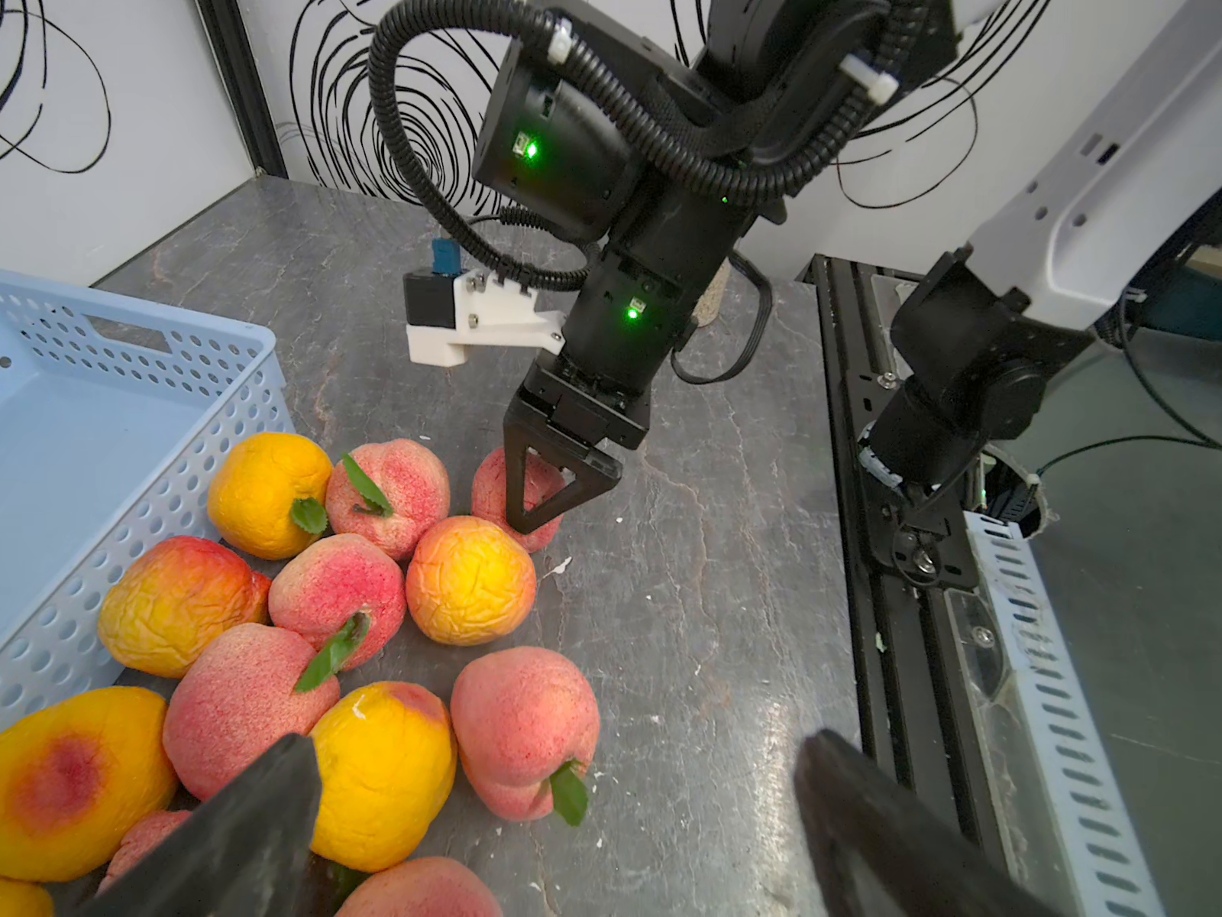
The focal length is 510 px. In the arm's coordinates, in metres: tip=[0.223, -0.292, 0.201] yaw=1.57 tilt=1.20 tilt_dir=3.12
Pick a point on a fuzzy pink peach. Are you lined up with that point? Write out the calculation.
Fuzzy pink peach: at (236, 704)
Going straight down, the gripper lands at: (534, 876)
Gap right in the image ≈ -0.127 m
Gap up in the image ≈ 0.048 m
Image right, in the arm's axes = (cos(yaw), sin(yaw)) = (cos(1.57), sin(1.57)) = (0.001, 1.000)
Image up, in the arm's axes = (-sin(yaw), cos(yaw)) = (-1.000, 0.001)
Move = gap right × image right + gap up × image up = -0.127 × (0.001, 1.000) + 0.048 × (-1.000, 0.001) = (-0.048, -0.127) m
New position = tip + move = (0.223, -0.292) + (-0.048, -0.127) = (0.175, -0.419) m
Distance to move = √((-0.048)² + (-0.127)²) = 0.136 m
Lined up (within 0.02 m)? 0.136 ≥ 0.02, so no
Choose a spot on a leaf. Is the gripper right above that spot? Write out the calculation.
Leaf: at (348, 638)
Going straight down, the gripper lands at: (534, 876)
Gap right in the image ≈ -0.094 m
Gap up in the image ≈ 0.083 m
Image right, in the arm's axes = (cos(yaw), sin(yaw)) = (cos(1.57), sin(1.57)) = (0.001, 1.000)
Image up, in the arm's axes = (-sin(yaw), cos(yaw)) = (-1.000, 0.001)
Move = gap right × image right + gap up × image up = -0.094 × (0.001, 1.000) + 0.083 × (-1.000, 0.001) = (-0.083, -0.094) m
New position = tip + move = (0.223, -0.292) + (-0.083, -0.094) = (0.140, -0.386) m
Distance to move = √((-0.083)² + (-0.094)²) = 0.125 m
Lined up (within 0.02 m)? 0.125 ≥ 0.02, so no
